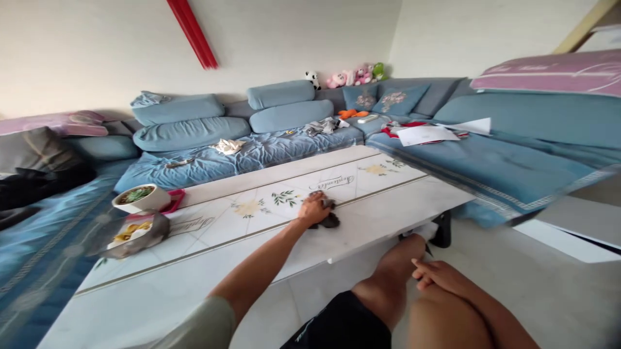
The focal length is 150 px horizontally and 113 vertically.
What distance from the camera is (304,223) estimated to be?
0.437 m

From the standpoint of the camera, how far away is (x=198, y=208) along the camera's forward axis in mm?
614

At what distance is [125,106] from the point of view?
3.779 ft

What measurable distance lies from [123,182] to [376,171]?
60.88 inches

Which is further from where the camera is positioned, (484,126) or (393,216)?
(484,126)

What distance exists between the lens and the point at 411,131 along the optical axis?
41.43 inches

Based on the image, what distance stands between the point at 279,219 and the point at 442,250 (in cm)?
81.0

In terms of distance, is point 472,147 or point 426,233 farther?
point 472,147

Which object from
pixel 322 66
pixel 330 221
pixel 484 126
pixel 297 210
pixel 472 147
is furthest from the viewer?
pixel 322 66

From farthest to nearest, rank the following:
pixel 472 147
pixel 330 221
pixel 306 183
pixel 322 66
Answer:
pixel 322 66
pixel 472 147
pixel 306 183
pixel 330 221

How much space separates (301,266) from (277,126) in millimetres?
1478

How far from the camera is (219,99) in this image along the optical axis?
1.372 meters

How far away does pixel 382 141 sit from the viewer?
45.64 inches

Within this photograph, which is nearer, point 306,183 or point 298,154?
point 306,183

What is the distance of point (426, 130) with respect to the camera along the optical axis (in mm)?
1005

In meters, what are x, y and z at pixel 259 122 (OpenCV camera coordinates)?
(-0.425, -0.651, 1.462)

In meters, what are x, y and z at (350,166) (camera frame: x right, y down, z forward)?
(0.237, -0.049, 0.752)

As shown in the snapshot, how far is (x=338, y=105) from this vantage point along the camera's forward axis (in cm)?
165.4

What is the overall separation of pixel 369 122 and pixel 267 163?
3.348 ft

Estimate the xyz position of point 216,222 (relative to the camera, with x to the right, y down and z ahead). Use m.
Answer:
(-0.316, 0.234, 0.547)

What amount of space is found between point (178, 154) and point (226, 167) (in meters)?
0.590

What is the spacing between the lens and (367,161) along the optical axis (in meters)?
0.776

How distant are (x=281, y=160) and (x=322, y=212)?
2.479ft
